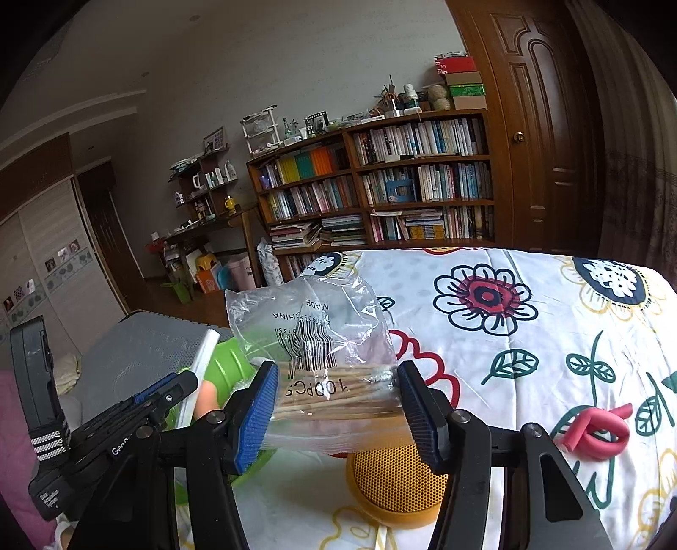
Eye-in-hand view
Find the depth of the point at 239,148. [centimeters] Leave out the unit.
179.7
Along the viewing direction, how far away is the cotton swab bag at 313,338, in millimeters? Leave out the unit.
116
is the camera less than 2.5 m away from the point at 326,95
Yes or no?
yes
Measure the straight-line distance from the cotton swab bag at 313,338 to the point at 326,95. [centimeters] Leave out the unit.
180.8
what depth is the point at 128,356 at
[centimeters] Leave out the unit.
104.1
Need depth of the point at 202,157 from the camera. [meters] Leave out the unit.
1.794
